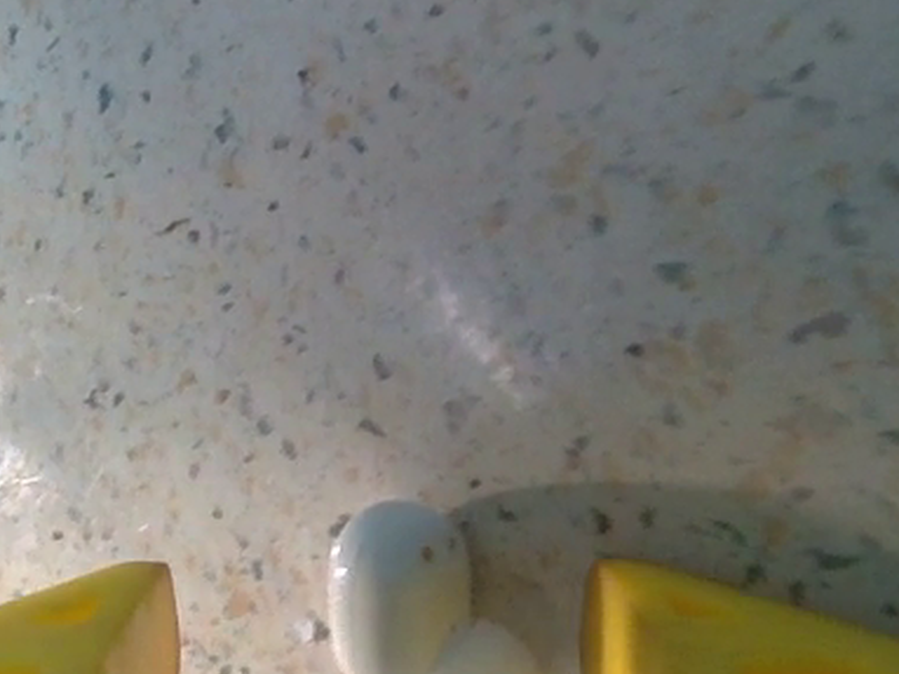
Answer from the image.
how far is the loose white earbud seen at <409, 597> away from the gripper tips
Approx. 0.2 in
